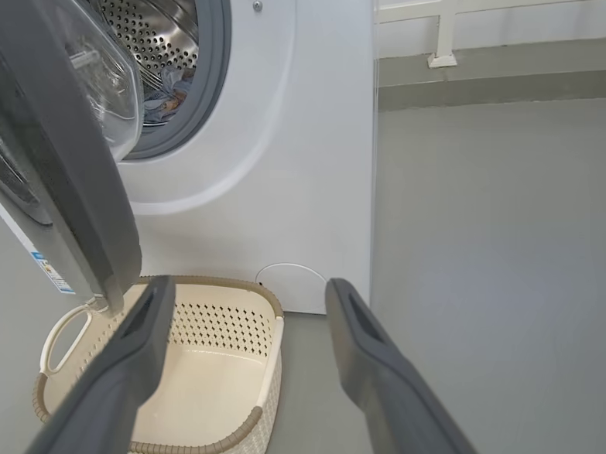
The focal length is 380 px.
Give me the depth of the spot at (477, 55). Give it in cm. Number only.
110.7
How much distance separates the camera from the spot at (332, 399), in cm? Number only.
47.9
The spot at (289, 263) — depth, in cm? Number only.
50.0
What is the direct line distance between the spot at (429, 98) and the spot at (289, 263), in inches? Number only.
28.2
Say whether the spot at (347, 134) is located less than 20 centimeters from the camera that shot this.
No
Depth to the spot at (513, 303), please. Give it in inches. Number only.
22.3
